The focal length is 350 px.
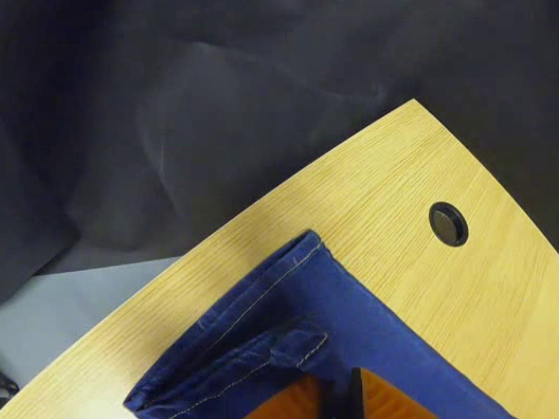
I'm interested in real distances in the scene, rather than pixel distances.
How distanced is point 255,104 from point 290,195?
13.34 inches

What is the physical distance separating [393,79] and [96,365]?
1.751 ft

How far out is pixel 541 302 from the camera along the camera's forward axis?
0.35 m

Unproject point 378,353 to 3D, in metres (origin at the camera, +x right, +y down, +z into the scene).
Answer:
(0.080, 0.139, 0.253)

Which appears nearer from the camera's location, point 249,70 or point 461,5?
point 461,5

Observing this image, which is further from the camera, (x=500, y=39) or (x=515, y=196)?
(x=515, y=196)

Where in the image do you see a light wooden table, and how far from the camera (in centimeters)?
(514, 307), 33.5 centimeters

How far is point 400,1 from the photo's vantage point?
1.144 feet

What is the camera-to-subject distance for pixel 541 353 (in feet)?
1.01

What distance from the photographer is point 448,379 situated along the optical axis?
0.833ft

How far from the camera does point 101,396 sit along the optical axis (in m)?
0.18

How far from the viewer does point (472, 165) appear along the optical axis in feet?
1.44

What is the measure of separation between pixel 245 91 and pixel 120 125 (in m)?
0.28

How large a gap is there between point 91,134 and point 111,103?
9.1 centimetres

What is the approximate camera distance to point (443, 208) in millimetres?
379

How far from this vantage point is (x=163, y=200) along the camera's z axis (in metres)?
0.82

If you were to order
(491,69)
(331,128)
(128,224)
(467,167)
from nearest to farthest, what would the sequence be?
1. (491,69)
2. (467,167)
3. (331,128)
4. (128,224)

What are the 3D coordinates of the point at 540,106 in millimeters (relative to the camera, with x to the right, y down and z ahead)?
(327, -162, 323)
